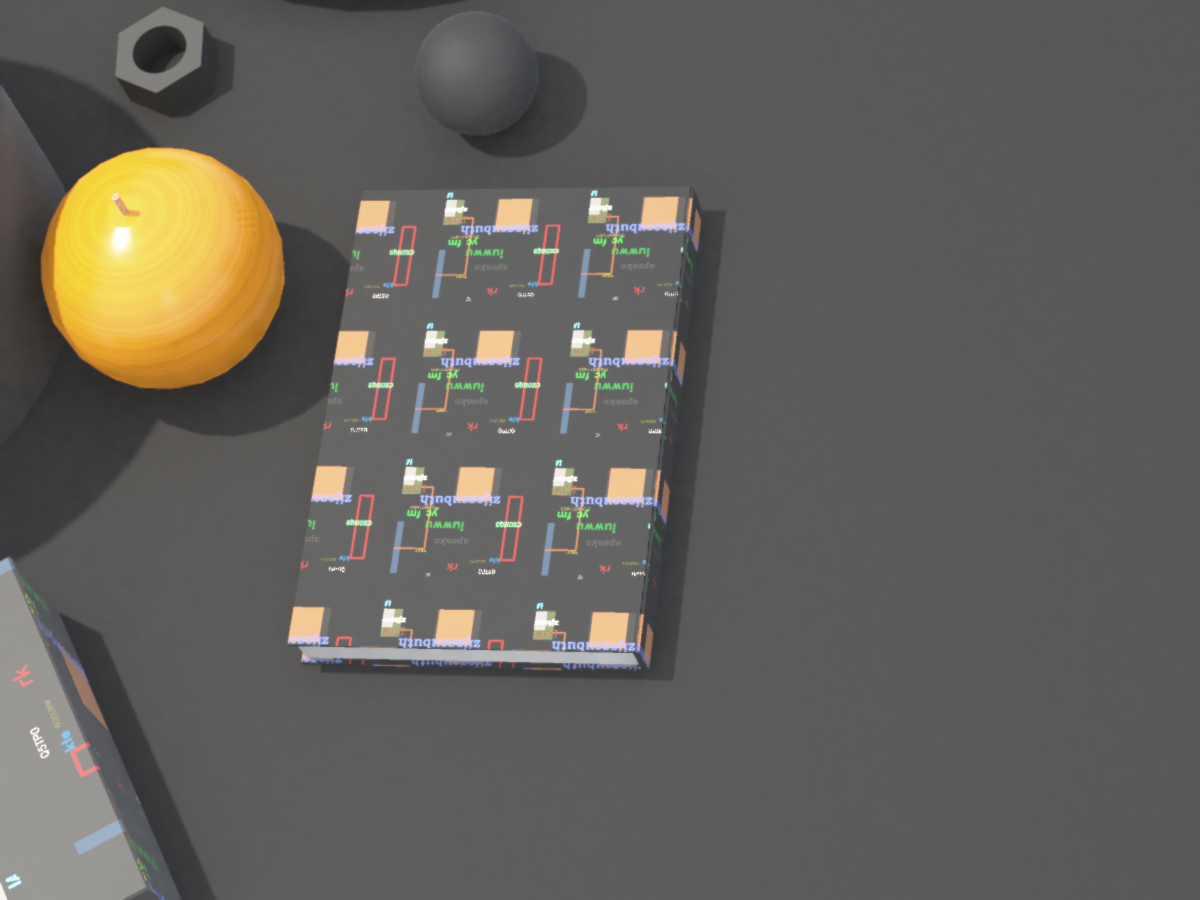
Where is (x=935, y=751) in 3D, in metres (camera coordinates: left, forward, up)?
(-0.104, 1.055, -0.093)

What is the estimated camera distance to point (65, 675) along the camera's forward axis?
109.3 cm

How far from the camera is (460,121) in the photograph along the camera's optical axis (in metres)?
1.170

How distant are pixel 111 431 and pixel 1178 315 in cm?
36.4

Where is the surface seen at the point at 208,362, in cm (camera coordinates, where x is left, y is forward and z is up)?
(13.1, 113.6, 2.9)

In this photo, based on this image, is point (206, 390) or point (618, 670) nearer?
point (618, 670)

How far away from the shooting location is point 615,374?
112.2 centimetres

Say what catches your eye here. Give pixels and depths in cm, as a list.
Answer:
- book (500, 430): 112.2 cm

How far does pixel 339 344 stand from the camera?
1.150m

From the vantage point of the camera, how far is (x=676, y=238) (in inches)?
44.88

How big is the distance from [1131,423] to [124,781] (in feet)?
1.127

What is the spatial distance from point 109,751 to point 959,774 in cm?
27.4

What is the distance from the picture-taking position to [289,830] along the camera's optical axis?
1091 mm

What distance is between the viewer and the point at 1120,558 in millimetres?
1071

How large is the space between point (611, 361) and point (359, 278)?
0.098m

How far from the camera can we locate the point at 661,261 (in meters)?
1.137

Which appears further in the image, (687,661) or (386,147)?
(386,147)
